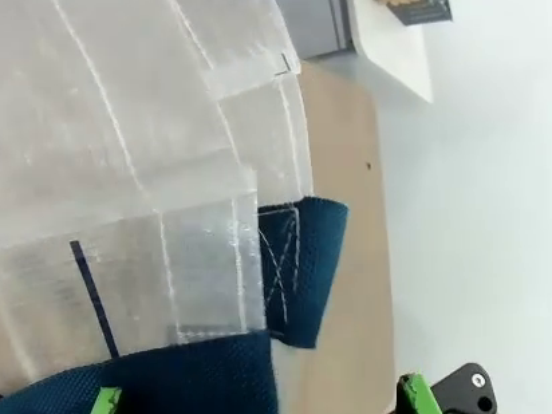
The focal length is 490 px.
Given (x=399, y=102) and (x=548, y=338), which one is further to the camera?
(x=399, y=102)

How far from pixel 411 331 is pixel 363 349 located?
30.34 inches

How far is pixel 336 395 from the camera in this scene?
66.1 centimetres

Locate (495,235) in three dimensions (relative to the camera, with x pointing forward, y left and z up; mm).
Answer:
(1320, -638, -72)

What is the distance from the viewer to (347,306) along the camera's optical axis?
71.9cm

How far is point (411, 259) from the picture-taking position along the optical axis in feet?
4.799

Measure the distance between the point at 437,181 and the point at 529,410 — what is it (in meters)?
0.768

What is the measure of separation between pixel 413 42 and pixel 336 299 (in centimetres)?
90.9

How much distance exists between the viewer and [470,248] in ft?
4.461

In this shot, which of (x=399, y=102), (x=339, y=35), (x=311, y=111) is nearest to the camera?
(x=311, y=111)

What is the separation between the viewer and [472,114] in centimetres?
134.6

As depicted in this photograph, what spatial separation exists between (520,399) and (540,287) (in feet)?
1.172

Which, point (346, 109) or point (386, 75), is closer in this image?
point (346, 109)

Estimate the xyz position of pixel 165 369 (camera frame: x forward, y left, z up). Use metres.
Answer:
(0.125, 0.030, -0.044)

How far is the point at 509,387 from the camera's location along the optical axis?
4.228 ft

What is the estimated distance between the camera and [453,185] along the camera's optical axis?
1386mm

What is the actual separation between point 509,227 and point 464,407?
1.298m

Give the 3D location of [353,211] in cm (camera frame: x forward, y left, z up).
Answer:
(77.1, -12.3, -0.6)

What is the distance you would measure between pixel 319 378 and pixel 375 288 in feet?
0.803

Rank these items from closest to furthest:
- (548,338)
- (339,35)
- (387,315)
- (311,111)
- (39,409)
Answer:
1. (39,409)
2. (311,111)
3. (387,315)
4. (339,35)
5. (548,338)

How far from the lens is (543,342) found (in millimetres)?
1238

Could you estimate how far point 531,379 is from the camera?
1255mm

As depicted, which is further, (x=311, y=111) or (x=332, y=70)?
(x=332, y=70)
